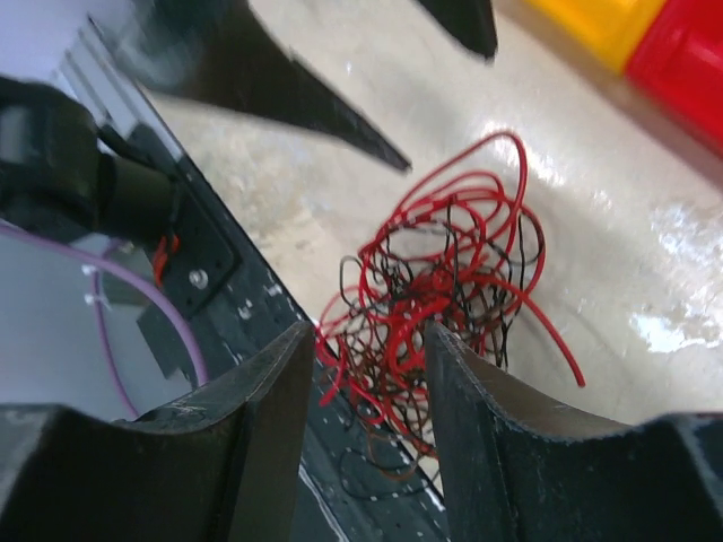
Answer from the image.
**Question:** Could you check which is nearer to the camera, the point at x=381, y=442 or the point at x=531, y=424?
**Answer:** The point at x=531, y=424.

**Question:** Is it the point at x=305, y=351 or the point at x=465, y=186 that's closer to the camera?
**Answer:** The point at x=305, y=351.

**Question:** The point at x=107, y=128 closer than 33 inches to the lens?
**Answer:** Yes.

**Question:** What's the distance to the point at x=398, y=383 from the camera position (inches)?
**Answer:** ~9.8 inches.

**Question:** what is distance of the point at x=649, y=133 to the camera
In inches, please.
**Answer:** ~8.7 inches.

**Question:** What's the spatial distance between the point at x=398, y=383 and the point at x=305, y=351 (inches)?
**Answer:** ~5.1 inches.

